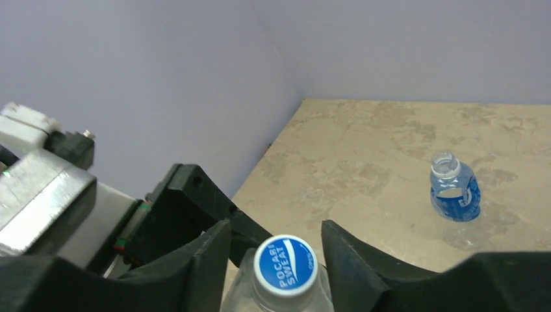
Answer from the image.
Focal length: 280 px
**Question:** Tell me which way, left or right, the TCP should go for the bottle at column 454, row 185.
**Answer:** right

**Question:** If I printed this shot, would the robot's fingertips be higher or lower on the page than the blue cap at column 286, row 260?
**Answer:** higher

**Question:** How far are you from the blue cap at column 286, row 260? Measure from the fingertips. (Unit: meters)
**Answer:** 0.023

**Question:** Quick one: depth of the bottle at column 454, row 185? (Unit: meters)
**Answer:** 0.350

